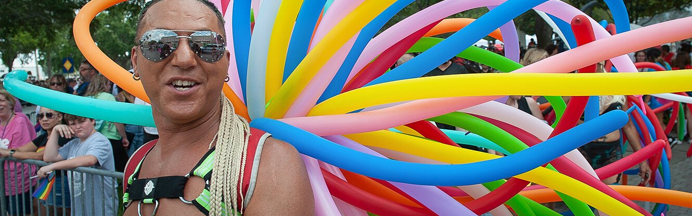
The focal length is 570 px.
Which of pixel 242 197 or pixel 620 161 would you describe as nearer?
pixel 242 197

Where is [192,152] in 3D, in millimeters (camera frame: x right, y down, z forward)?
(-430, 125, 1625)

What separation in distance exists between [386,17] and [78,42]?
44.2 inches

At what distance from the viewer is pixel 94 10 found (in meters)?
2.23

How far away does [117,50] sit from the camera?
57722 millimetres

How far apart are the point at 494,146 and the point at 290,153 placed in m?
1.11

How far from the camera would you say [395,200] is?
6.30 feet

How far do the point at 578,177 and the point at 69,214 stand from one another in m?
4.15

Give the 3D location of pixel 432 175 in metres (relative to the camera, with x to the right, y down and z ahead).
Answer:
(0.23, 0.18, 1.51)

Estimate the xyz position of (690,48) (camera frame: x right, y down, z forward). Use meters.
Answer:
(6.01, -1.04, 9.76)

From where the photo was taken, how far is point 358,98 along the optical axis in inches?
67.0

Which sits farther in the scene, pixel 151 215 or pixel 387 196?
pixel 387 196

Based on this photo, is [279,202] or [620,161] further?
[620,161]

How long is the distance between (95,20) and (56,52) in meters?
51.0

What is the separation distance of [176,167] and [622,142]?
4216mm

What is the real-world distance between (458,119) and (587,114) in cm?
51

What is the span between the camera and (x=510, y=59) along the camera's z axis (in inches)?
101

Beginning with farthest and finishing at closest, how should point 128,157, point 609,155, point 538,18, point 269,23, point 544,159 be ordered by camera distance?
point 538,18 > point 128,157 > point 609,155 > point 269,23 > point 544,159

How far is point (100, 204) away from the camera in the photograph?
4.32m

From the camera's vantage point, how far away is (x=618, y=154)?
4.66m

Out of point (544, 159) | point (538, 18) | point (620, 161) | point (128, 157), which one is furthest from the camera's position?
point (538, 18)

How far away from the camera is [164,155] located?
171cm

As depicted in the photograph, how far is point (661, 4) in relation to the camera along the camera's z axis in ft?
65.3
